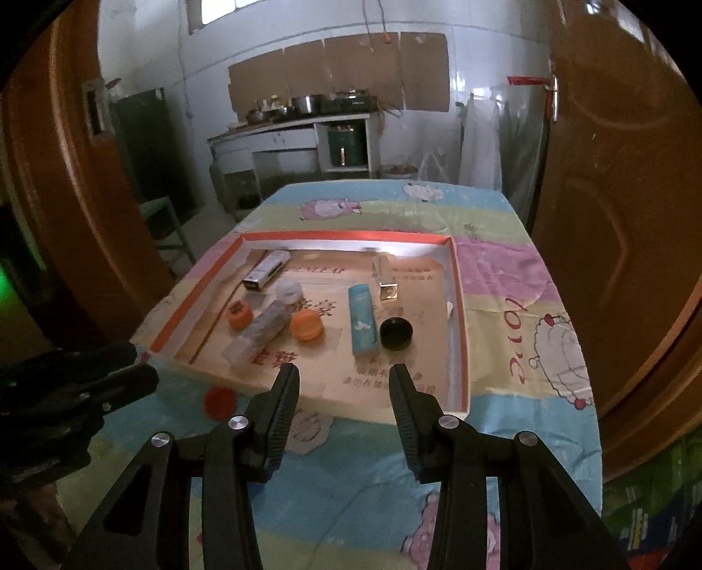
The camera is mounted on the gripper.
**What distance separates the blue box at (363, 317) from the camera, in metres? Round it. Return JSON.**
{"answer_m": 0.26}

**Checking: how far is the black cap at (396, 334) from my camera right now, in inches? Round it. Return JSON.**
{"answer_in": 9}

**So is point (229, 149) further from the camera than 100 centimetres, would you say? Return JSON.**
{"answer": true}

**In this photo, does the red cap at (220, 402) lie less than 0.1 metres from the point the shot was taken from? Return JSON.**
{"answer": false}

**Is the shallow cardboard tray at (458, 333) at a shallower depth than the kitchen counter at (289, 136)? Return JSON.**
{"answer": true}

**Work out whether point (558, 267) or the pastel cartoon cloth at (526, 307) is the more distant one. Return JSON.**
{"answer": "point (558, 267)"}

